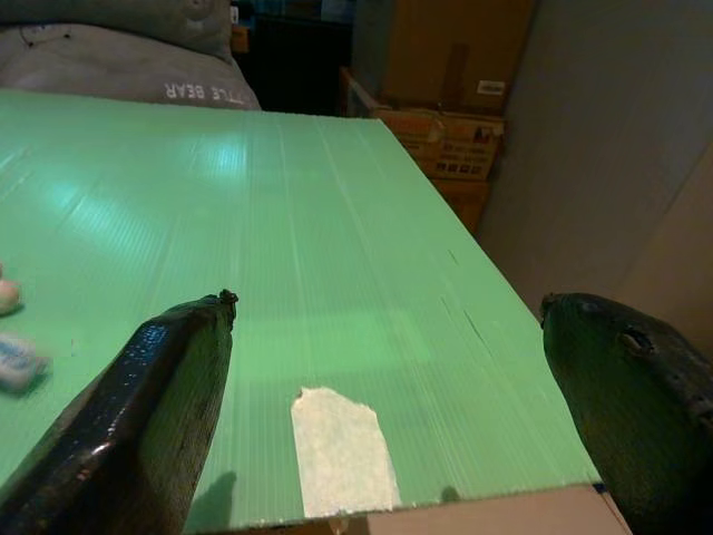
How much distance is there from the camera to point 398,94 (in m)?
0.917

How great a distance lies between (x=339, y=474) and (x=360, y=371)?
51 mm

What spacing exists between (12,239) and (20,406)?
0.127 meters

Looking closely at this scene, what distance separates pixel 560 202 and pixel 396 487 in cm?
78.1

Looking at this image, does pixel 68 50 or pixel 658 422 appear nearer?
pixel 658 422

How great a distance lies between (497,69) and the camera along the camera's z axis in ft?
3.041

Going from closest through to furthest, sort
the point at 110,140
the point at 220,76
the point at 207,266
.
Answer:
the point at 207,266, the point at 110,140, the point at 220,76

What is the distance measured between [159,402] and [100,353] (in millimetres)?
144

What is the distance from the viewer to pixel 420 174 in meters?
0.417

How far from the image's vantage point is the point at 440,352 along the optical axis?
21.6cm

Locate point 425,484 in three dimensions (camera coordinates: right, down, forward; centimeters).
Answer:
(2.3, 7.9, 15.4)

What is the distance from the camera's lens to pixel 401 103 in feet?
3.044

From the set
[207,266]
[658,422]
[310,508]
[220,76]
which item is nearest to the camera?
[658,422]

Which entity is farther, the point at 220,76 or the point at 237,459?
the point at 220,76

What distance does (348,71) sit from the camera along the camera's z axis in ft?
3.735

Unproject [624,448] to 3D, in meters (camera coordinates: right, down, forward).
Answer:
(0.044, 0.032, 0.074)

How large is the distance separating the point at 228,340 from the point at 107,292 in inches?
5.82

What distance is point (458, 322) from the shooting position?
0.777 ft

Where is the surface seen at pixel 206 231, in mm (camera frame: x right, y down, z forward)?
(-94, -16, 275)

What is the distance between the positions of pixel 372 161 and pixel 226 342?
356 millimetres

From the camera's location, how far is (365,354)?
20.6cm

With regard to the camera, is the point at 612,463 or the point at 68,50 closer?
the point at 612,463

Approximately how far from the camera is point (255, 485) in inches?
5.71
